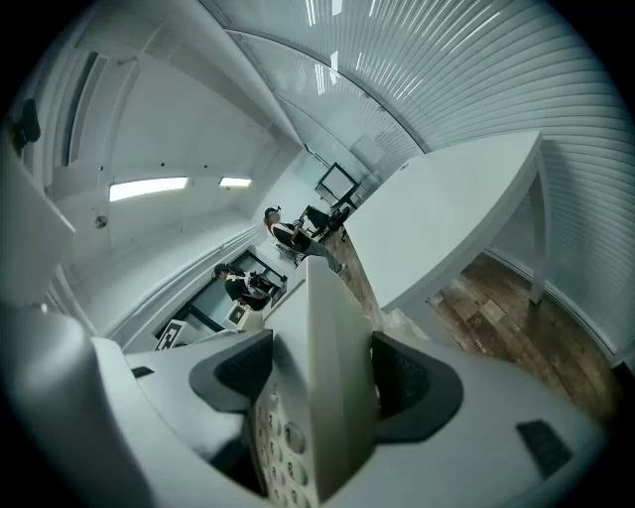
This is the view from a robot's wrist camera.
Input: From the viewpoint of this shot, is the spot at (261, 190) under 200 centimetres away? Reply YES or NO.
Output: NO.
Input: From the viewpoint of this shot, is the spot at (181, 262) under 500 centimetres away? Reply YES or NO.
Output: YES.
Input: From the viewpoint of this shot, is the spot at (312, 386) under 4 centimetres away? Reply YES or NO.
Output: NO.
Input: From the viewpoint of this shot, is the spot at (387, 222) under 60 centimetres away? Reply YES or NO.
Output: YES.
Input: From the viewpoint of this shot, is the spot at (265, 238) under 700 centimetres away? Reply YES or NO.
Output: YES.
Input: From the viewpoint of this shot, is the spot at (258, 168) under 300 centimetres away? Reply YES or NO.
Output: NO.
